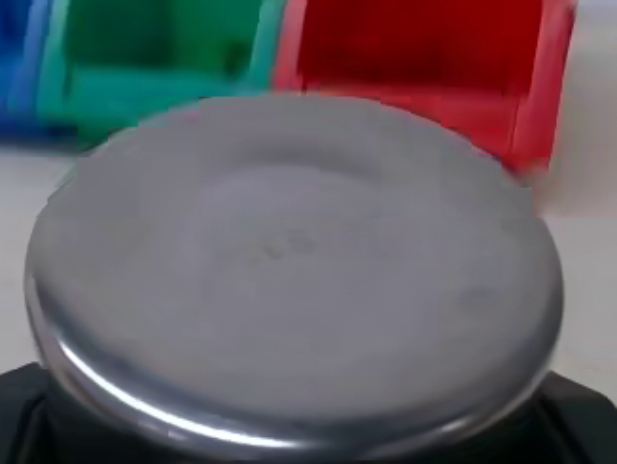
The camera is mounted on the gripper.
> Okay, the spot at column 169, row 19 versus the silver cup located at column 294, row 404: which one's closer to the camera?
the silver cup located at column 294, row 404
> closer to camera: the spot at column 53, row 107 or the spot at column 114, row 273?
the spot at column 114, row 273
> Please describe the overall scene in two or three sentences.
A smooth, rounded silver metallic object fills most of the foreground, with dark gripper parts visible at the lower corners. Behind it, blue, green and red open containers stand in a row on a pale surface.
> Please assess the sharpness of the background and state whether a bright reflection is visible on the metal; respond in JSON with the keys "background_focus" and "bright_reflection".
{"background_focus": "blurry", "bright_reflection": true}
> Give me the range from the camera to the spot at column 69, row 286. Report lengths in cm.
6.6 cm
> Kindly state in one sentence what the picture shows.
The picture shows a close view of a round, shiny metal object in front of several brightly coloured bins on a light surface.
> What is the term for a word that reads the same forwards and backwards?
A palindrome
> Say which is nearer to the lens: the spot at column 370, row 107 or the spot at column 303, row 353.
the spot at column 303, row 353
